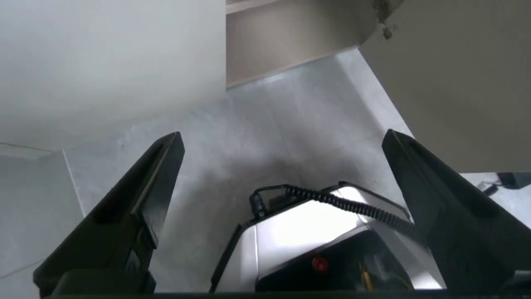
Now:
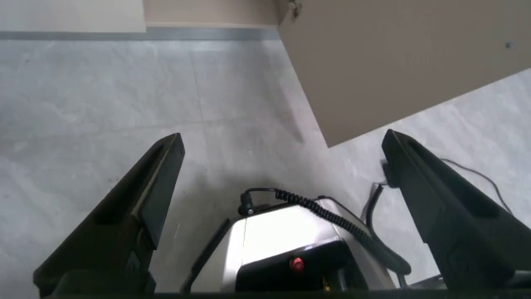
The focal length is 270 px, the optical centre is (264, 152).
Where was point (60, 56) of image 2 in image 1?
[146, 133]
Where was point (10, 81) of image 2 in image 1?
[114, 171]
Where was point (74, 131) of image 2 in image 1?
[178, 204]
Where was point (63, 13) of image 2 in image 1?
[151, 111]
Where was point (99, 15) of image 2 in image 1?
[182, 101]
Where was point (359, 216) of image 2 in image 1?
hidden
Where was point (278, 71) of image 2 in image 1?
[361, 84]
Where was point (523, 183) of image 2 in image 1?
out of view
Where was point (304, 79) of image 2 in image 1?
[406, 104]
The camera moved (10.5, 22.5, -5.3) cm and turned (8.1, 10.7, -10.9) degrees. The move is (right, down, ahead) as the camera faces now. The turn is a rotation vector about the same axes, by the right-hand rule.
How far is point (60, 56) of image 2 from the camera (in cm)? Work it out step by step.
Same point in image 1: (146, 133)
Lens distortion: small
Without the rotation = (146, 133) rotated by (-8.1, -10.7, 10.9) degrees = (84, 142)
Disparity in y = 142 - 56 = 86 px
Pixels from centre = 142 - 152 = -10 px
Depth = (focal length · move down - pixels from centre · move ahead) / disparity = (270 · 22.5 - (-10) · (-5.3)) / 86 = (6075 - 53) / 86 = 6022 / 86 = 70.0 cm
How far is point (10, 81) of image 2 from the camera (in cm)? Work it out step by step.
Same point in image 1: (114, 171)
Lens distortion: small
Without the rotation = (114, 171) rotated by (-8.1, -10.7, 10.9) degrees = (32, 176)
Disparity in y = 176 - 81 = 95 px
Pixels from centre = 176 - 152 = 24 px
Depth = (focal length · move down - pixels from centre · move ahead) / disparity = (270 · 22.5 - 24 · (-5.3)) / 95 = (6075 - (-127.2)) / 95 = 6202.2 / 95 = 65.3 cm
